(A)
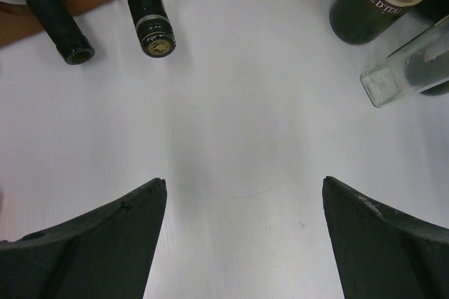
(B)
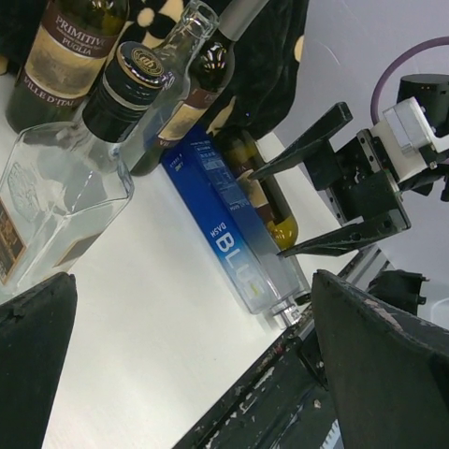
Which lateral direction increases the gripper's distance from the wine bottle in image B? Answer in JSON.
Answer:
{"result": "right"}
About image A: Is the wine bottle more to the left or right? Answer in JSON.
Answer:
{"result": "left"}
